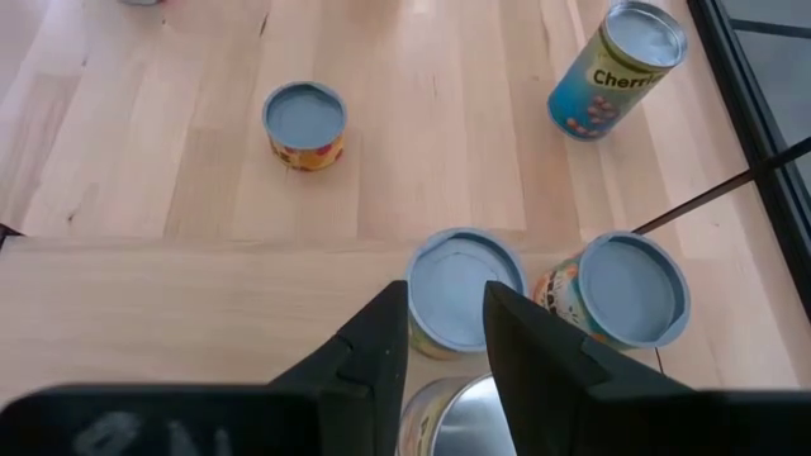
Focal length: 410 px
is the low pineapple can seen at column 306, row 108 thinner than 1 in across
No
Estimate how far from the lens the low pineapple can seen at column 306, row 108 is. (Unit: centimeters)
32.5 cm
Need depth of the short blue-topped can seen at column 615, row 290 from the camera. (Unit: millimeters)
223 mm
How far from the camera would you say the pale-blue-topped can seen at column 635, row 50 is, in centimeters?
30.5 cm
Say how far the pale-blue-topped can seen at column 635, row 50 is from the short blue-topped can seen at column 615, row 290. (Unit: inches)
7.7 in
